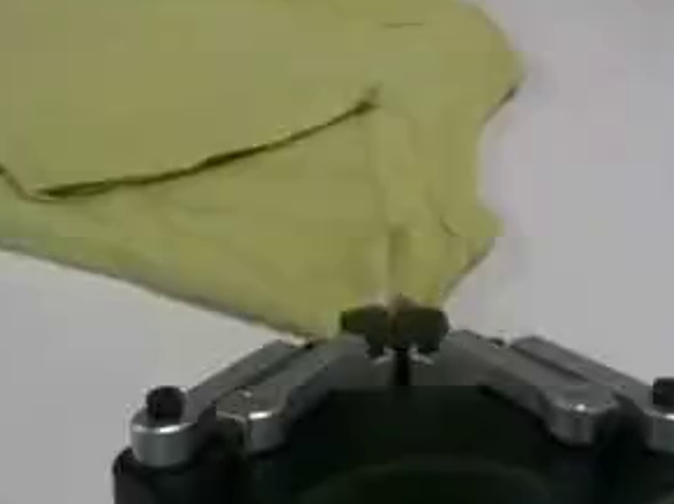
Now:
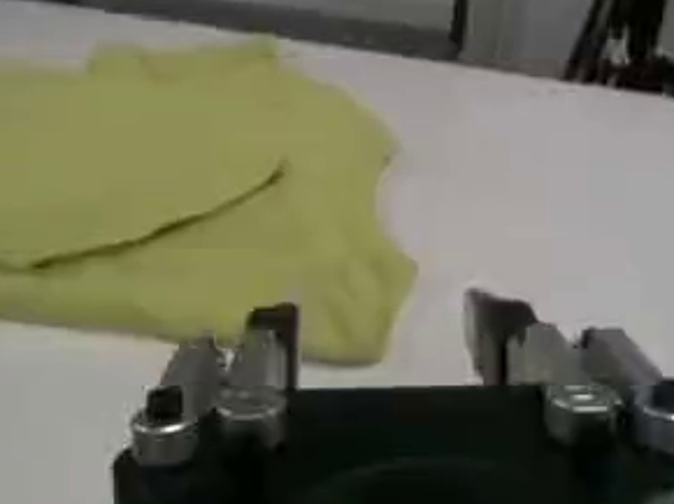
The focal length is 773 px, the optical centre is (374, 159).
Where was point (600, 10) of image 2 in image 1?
out of view
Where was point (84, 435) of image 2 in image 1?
[64, 472]
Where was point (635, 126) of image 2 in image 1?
out of view
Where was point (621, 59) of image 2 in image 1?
out of view
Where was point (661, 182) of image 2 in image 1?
out of view
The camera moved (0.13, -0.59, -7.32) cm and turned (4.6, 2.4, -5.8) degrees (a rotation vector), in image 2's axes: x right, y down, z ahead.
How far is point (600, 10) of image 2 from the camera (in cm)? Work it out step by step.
Same point in image 1: out of view, so can't triangulate
Depth by eye ≈ 113.2 cm
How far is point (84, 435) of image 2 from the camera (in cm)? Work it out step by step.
Same point in image 1: (64, 472)
Lens distortion: small
With the camera's turn undone = (64, 472) rotated by (-4.6, -2.4, 5.8) degrees = (-21, 517)
Disparity in x = -21 - 84 = -105 px
Pixels from centre = -21 - 374 = -395 px
Depth = (focal length · move right - pixels from centre · move ahead) / disparity = (773 · 0.13 - (-395) · (-7.32)) / (-105) = (100.49 - 2891.4) / (-105) = -2790.91 / (-105) = 26.6 cm
